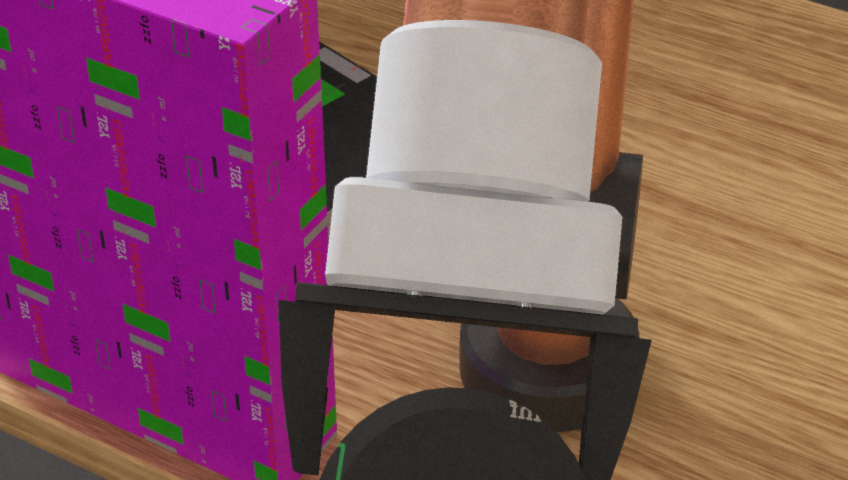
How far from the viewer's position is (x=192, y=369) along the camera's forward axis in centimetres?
92.2

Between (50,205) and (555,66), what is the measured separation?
1.387 feet

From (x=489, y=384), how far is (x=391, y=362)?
7.6 centimetres

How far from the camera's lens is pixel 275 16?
2.560 feet

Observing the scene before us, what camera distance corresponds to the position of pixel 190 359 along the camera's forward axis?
0.918 meters

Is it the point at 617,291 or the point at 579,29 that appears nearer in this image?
the point at 579,29

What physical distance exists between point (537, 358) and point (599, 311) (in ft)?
1.400

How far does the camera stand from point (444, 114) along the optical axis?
0.546 metres

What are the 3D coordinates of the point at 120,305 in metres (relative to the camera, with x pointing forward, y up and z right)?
(0.923, -0.034, -0.156)

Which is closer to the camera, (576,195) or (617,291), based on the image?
(576,195)

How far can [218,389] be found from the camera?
0.920 m

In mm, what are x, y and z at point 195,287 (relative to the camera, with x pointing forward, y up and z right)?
(881, -23, -112)

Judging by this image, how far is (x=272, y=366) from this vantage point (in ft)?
2.919

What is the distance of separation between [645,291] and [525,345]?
0.131m

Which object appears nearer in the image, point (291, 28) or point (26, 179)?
point (291, 28)

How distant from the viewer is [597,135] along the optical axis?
0.899 m

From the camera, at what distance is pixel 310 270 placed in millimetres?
891

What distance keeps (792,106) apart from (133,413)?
0.512m

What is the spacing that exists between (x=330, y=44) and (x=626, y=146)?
234 millimetres

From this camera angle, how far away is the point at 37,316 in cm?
97.1

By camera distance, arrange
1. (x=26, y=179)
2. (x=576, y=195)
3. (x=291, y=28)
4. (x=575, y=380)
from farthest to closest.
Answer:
(x=575, y=380)
(x=26, y=179)
(x=291, y=28)
(x=576, y=195)

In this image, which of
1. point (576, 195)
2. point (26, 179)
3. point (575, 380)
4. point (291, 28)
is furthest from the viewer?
point (575, 380)

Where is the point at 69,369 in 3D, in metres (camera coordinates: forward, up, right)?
(0.985, -0.071, -0.194)
